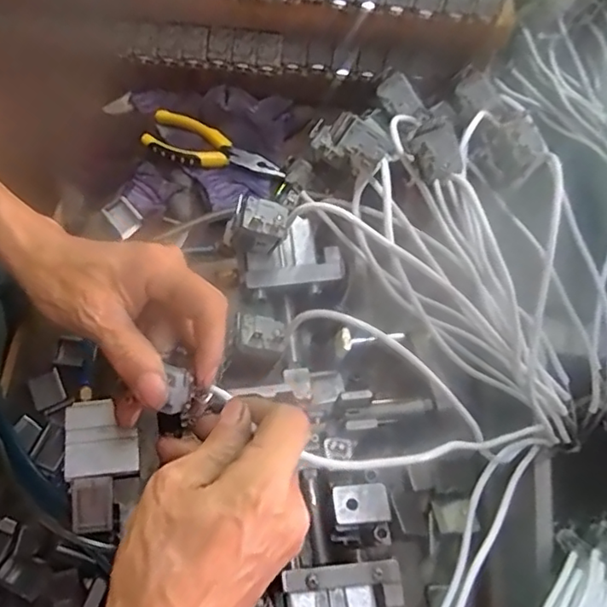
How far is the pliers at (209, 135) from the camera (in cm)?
55.9
